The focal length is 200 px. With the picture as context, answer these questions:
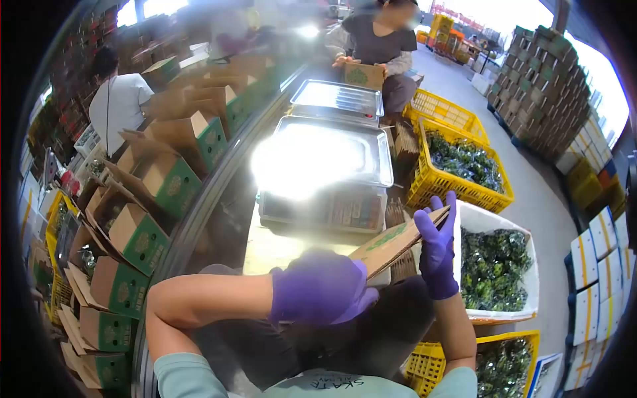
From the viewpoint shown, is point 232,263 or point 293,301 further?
point 232,263

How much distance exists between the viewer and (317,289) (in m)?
0.176

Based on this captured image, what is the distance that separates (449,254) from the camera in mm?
262

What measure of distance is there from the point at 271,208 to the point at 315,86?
21.80 inches

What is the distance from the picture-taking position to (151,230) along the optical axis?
33.1 cm

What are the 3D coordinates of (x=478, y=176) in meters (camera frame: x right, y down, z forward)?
(0.803, -0.146, 0.897)

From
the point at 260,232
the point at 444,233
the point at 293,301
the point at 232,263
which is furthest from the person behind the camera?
the point at 232,263

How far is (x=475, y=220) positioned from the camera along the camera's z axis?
71.8 cm

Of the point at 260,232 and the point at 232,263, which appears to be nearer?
the point at 260,232

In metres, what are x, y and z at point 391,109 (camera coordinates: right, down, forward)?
(0.351, -0.550, 1.062)

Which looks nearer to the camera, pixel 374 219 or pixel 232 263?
pixel 374 219

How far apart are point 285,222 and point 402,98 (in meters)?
0.962

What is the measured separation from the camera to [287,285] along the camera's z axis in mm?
172

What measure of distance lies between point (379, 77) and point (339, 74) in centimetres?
20.2

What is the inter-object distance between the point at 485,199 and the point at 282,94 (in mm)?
1088

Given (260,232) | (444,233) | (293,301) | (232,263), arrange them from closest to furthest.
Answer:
1. (293,301)
2. (444,233)
3. (260,232)
4. (232,263)

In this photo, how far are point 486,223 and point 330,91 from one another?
2.872ft

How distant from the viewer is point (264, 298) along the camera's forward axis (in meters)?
0.177

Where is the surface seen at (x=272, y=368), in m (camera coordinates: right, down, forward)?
(-0.154, 0.427, 0.382)

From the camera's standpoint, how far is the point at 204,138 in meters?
0.444

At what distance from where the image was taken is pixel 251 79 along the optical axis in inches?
24.50

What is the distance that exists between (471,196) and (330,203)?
73.6 cm

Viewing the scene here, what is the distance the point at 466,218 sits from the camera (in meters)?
0.720
